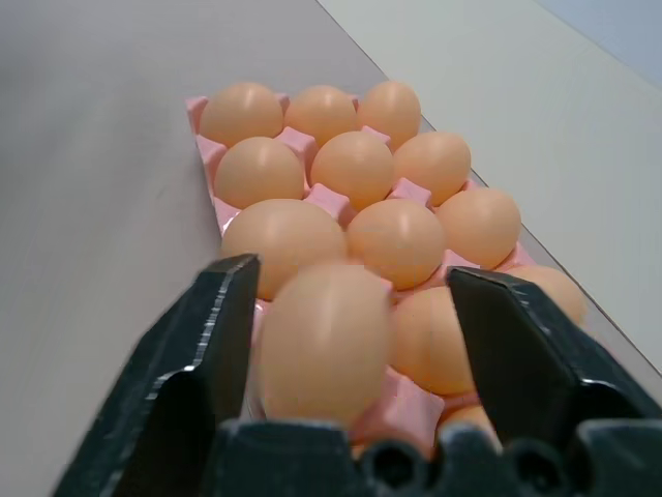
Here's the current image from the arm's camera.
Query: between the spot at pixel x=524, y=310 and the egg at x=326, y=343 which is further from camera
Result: the egg at x=326, y=343
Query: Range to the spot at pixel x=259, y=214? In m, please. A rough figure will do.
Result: 0.14 meters
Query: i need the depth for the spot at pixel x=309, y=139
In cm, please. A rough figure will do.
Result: 21 centimeters
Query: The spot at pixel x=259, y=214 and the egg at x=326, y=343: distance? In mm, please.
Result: 61 millimeters
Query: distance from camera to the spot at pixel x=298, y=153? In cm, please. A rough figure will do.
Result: 20 centimeters
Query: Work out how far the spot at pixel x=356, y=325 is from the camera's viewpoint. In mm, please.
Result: 102 millimeters
